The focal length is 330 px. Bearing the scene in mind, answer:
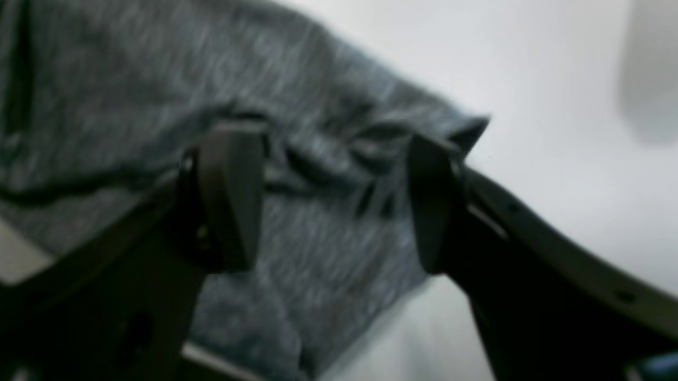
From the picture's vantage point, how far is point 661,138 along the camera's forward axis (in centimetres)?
26.3

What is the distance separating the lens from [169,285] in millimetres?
75

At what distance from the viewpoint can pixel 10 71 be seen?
15.3cm

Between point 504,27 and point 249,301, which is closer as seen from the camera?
point 249,301

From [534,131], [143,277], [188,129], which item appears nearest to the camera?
[143,277]

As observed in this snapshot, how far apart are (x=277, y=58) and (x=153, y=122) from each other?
0.073 m

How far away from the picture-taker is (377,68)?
0.692 feet

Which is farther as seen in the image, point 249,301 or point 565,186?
point 565,186

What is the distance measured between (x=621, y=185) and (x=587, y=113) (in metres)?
0.060

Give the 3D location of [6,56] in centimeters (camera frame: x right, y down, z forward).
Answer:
(-16.0, -6.4, 15.3)

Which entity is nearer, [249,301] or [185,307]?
[185,307]

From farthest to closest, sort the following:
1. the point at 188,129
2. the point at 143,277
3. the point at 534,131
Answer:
the point at 534,131
the point at 188,129
the point at 143,277

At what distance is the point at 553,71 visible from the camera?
25.0 cm

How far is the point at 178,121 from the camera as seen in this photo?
0.164m

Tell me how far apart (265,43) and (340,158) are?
0.251ft

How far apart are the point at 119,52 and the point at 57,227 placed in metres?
0.090

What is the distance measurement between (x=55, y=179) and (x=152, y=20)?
9.2 centimetres

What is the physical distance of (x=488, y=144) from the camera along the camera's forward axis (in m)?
0.231

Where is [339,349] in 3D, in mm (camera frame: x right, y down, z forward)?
(0, 91, 192)

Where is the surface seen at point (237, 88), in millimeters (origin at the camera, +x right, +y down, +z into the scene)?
(-54, -54, 174)

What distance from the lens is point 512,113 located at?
23.8cm

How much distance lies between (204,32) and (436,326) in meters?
0.218

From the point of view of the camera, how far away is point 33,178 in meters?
0.151
